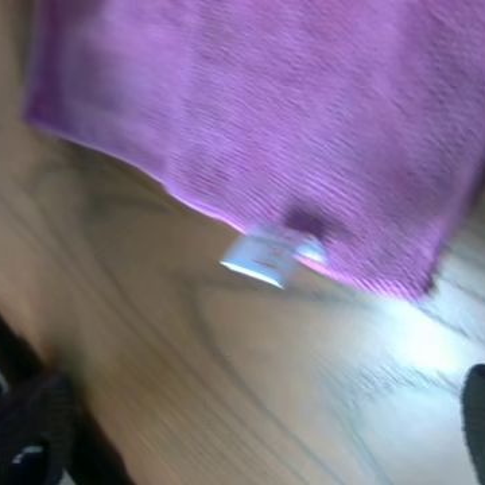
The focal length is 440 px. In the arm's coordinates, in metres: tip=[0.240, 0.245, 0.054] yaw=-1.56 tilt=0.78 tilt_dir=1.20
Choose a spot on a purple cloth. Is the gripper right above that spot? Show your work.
Purple cloth: at (310, 112)
Where the gripper would land: (402, 321)
Offset right in the image ≈ -0.035 m
Offset up in the image ≈ 0.068 m
Image right, in the arm's axes = (cos(yaw), sin(yaw)) = (cos(-1.56), sin(-1.56)) = (0.011, -1.000)
Image up, in the arm's axes = (-sin(yaw), cos(yaw)) = (1.000, 0.011)
Move = offset right · image right + offset up · image up = -0.035 · (0.011, -1.000) + 0.068 · (1.000, 0.011) = (0.068, 0.036) m
New position = tip + move = (0.240, 0.245) + (0.068, 0.036) = (0.308, 0.281) m
Distance to move = √(0.068² + 0.036²) = 0.077 m
Lined up (within 0.02 m)? 0.077 ≥ 0.02, so no
